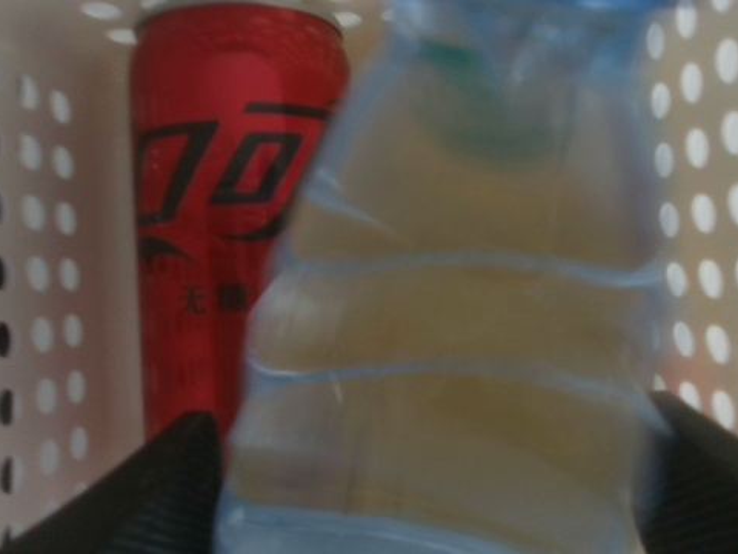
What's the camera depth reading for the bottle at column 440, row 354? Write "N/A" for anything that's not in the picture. About 19.2 centimeters
